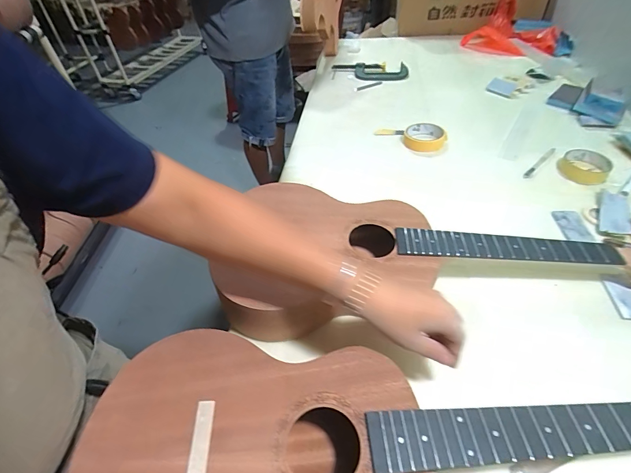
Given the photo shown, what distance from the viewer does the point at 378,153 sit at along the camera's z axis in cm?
83.2

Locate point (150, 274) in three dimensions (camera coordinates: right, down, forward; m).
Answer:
(-0.349, 0.080, 0.735)

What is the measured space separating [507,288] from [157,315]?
65.5 centimetres

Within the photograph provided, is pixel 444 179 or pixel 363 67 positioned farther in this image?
pixel 363 67

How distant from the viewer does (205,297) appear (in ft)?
2.40

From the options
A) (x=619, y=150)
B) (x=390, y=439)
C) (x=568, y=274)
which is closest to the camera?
(x=390, y=439)

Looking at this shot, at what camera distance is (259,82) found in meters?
1.24

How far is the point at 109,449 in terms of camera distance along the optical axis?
11.72 inches

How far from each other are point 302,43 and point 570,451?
2131mm

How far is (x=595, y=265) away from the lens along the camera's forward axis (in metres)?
0.45

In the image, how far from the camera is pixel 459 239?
46.7 cm

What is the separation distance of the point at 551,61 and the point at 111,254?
1.28 meters

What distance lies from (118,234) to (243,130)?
0.83 m

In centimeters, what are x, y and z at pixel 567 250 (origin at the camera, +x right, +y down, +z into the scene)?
(32.6, 1.7, 44.8)

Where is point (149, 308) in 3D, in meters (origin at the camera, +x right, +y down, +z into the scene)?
(-0.350, 0.151, 0.729)

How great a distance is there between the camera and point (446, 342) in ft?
1.13

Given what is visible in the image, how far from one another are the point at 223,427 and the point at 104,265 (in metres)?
0.55

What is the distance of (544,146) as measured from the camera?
0.70 meters

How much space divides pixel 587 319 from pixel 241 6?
1254 millimetres

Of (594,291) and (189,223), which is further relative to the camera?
(594,291)

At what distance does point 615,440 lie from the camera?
11.66 inches

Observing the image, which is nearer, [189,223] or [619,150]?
[189,223]

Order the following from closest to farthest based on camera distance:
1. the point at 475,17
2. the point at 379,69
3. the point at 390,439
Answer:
the point at 390,439 < the point at 379,69 < the point at 475,17
